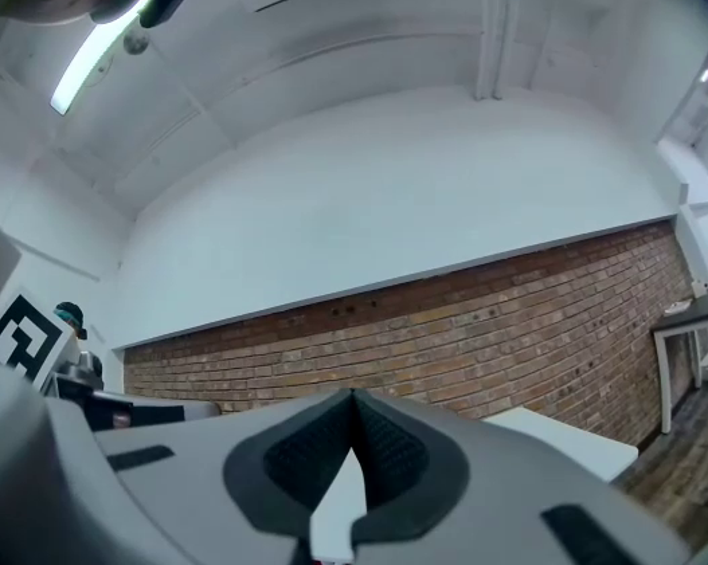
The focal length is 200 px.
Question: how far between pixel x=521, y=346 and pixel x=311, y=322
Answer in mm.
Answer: approximately 1033mm

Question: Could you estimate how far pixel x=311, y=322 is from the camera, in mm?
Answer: approximately 1010mm

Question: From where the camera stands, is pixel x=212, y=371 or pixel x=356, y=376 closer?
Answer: pixel x=356, y=376

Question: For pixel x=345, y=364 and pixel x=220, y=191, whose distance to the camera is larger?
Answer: pixel x=220, y=191

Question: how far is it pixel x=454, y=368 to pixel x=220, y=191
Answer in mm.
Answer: approximately 1962mm

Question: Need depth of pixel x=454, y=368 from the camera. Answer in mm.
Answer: approximately 797mm

